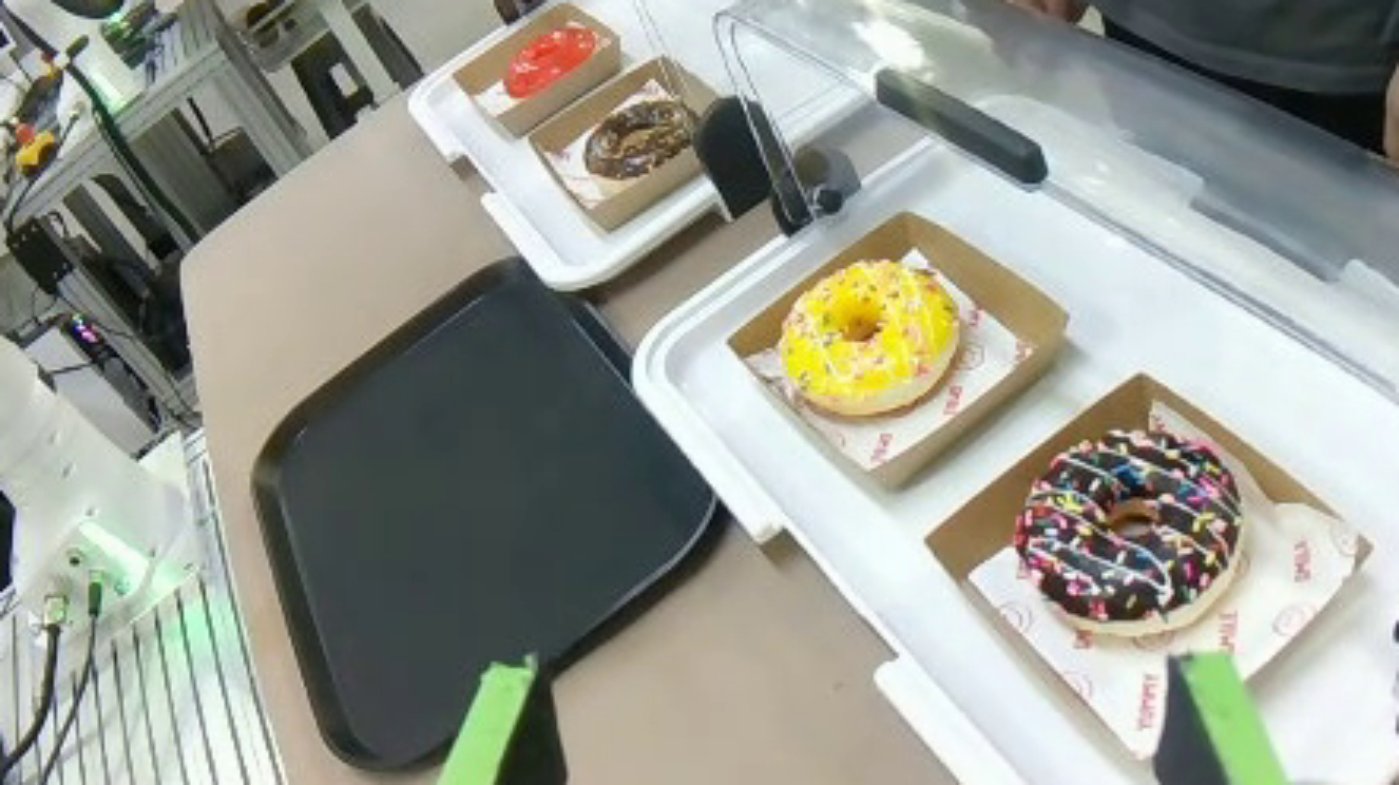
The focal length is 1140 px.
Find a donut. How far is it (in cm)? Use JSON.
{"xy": [1125, 536], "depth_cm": 43.8}
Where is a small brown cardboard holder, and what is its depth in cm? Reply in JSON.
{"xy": [1008, 299], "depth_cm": 57.8}
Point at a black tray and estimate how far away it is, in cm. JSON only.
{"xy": [473, 498], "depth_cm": 65.5}
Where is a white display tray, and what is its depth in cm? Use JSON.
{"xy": [1049, 773], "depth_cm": 41.8}
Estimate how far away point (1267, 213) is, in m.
0.343
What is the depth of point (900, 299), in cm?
58.6
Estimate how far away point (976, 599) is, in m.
0.475
